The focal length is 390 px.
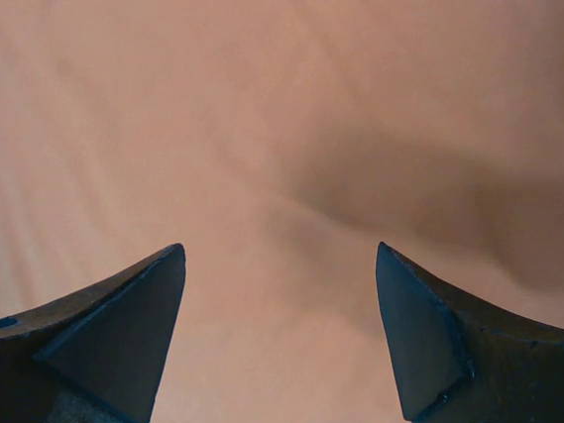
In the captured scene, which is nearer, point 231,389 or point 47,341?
point 47,341

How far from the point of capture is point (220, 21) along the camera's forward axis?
0.157m

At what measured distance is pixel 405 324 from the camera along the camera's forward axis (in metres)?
0.107

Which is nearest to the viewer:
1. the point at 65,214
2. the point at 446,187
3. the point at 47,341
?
the point at 47,341

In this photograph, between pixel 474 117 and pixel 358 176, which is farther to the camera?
pixel 358 176

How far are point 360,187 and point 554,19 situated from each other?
0.086m

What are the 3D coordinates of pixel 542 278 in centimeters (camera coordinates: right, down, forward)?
(10.4, 2.7, 15.1)

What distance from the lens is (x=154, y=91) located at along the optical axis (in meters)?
0.182

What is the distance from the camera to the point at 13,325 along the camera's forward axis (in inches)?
2.97

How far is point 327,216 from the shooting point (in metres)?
0.175

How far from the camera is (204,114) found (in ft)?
0.579

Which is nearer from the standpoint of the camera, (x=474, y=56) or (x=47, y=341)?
(x=47, y=341)

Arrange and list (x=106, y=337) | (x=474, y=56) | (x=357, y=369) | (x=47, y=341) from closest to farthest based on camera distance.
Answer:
1. (x=47, y=341)
2. (x=106, y=337)
3. (x=474, y=56)
4. (x=357, y=369)

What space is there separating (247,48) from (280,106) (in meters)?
0.027

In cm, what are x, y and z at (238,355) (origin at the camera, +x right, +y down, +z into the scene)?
(-2.6, 8.5, 23.3)

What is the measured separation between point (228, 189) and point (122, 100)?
0.068m

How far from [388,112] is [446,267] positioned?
2.78 inches

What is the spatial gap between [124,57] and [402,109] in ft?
0.420

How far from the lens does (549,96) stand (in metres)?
0.126

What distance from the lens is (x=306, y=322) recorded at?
0.668ft

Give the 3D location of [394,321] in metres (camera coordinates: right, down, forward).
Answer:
(0.034, 0.034, 0.118)

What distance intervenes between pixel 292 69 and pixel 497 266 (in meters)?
0.115

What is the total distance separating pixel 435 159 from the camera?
0.486 feet
